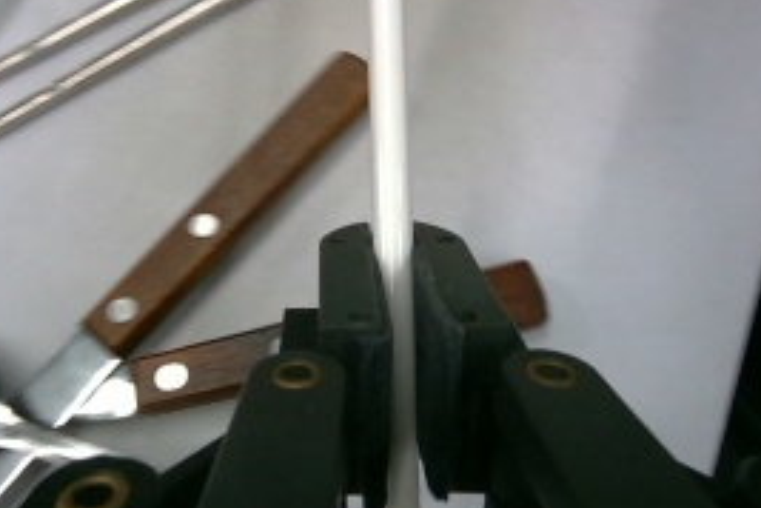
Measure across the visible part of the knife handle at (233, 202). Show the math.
Real size ≈ 1.3 cm
Edges: (215, 185), (252, 221)
Size in pixels = sqrt((252 - 215)^2 + (221 - 185)^2) = 52 px
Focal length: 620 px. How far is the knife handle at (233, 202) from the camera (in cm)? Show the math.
Depth = focal length * real size / size in pixels = 620 * 1.3 / 52 = 15.5 cm
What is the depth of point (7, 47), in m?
0.181
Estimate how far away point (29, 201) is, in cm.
16.6
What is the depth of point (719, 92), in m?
0.166
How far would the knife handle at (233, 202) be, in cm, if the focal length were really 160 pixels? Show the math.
Depth = focal length * real size / size in pixels = 160 * 1.3 / 52 = 4.0 cm
